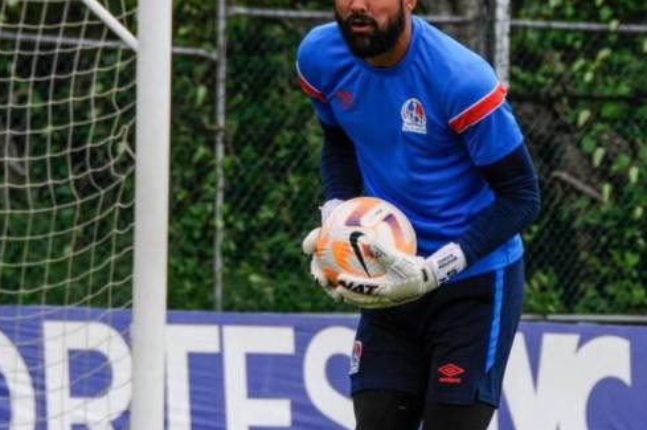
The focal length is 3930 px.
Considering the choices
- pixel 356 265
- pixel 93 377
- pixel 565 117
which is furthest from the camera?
pixel 565 117

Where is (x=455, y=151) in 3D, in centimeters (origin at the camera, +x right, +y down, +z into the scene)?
(37, -18, 1094)

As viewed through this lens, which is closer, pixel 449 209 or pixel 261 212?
pixel 449 209

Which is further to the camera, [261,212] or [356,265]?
[261,212]

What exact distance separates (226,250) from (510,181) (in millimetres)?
13669

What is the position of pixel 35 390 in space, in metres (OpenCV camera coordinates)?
(-1.58, 0.96, 21.48)

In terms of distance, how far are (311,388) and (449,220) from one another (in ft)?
38.1

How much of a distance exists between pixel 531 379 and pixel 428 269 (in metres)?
12.5

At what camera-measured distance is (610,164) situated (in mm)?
25625

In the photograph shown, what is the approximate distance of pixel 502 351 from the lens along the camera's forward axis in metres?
11.0

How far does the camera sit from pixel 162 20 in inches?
670

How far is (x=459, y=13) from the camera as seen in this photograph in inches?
1090

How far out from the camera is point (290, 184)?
81.7ft

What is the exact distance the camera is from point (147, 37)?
1703 centimetres

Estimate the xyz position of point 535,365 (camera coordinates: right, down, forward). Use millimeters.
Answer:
(1239, 883, 22955)

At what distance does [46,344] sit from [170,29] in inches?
190

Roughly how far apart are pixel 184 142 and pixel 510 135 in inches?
552

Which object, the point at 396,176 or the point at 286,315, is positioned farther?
the point at 286,315

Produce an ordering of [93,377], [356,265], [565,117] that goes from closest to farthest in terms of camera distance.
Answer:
[356,265]
[93,377]
[565,117]

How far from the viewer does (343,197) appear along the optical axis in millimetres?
11393

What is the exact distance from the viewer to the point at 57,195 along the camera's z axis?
2459 cm

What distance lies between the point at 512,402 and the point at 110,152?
2.81m

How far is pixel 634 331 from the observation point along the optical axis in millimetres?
23365
